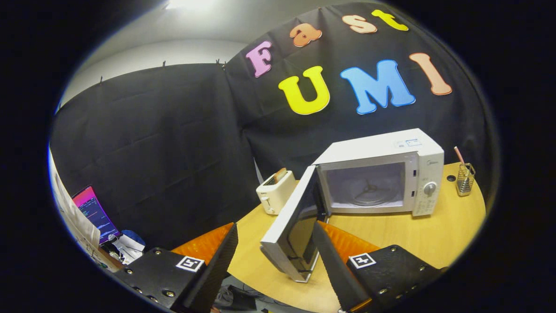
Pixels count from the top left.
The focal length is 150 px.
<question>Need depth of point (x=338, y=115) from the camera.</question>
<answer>Close to 0.769 meters.</answer>
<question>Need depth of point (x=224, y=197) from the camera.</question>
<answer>Close to 0.940 meters.</answer>
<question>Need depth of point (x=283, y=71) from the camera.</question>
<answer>Close to 0.848 meters.</answer>
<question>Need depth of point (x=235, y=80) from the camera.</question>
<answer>Close to 1.062 meters.</answer>
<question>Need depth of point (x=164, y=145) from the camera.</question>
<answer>Close to 0.735 meters.</answer>
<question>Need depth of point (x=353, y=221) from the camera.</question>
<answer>Close to 0.418 meters.</answer>
